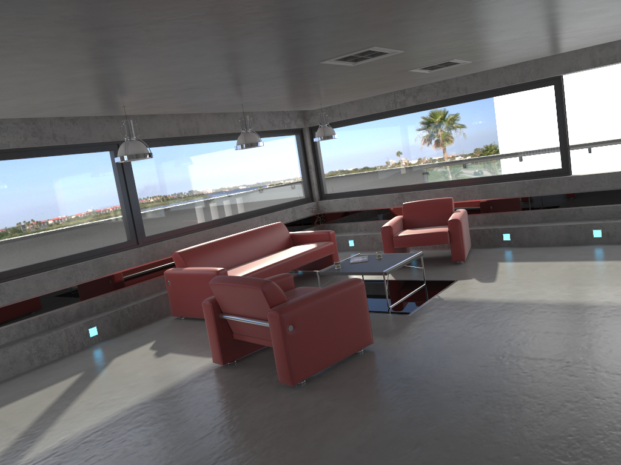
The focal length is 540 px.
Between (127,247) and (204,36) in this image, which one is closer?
(204,36)

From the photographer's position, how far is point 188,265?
7.10 m

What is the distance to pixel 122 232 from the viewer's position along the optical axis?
7.47 metres

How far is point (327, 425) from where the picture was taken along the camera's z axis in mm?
3648

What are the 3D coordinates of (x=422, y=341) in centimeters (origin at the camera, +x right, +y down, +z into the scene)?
(103, 100, 494)

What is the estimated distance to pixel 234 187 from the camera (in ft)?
30.3

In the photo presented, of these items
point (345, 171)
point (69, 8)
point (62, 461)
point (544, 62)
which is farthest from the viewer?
point (345, 171)

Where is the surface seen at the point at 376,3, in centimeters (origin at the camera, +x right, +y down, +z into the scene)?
(39, -137, 321)

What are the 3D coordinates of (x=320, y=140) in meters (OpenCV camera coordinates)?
(0.16, -1.44, 8.35)

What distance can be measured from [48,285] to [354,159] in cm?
597

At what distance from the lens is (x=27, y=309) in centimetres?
625

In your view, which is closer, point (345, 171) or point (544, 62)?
point (544, 62)

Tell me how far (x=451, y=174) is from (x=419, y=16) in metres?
5.90

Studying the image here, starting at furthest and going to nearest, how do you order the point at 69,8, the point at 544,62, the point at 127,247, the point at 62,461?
the point at 544,62 → the point at 127,247 → the point at 62,461 → the point at 69,8

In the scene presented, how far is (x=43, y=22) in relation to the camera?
261 cm

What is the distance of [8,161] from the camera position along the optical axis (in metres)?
6.30

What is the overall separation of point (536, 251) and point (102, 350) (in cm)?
598

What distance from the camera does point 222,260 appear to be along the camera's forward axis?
755 cm

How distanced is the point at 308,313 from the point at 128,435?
5.31 feet

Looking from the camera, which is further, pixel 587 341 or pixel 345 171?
pixel 345 171

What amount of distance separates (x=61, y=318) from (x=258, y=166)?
442 cm

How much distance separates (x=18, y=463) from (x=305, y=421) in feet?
6.74

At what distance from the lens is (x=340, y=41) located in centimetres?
410
